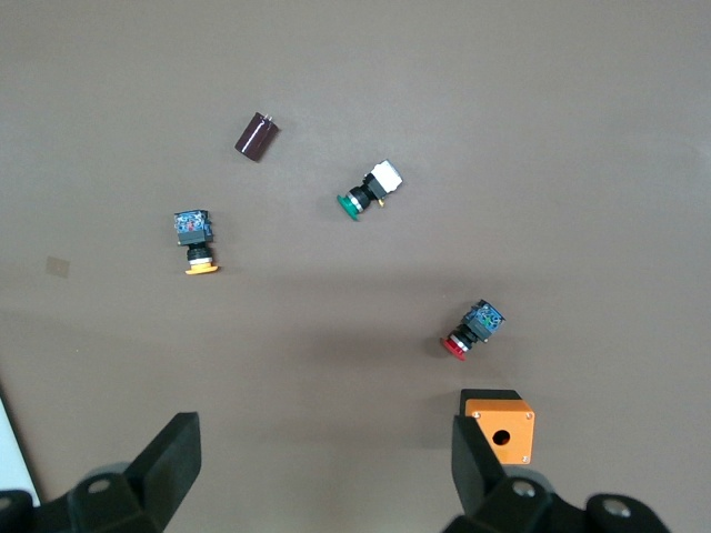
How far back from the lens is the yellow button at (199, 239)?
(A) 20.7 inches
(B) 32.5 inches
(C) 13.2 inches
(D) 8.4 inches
(A)
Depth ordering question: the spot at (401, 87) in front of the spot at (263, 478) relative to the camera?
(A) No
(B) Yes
(B)
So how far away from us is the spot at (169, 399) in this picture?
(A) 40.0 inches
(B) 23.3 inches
(B)
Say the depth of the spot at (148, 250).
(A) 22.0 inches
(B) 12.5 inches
(A)
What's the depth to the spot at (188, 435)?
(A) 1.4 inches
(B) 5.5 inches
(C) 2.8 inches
(B)
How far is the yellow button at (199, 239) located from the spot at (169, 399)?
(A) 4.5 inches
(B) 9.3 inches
(B)
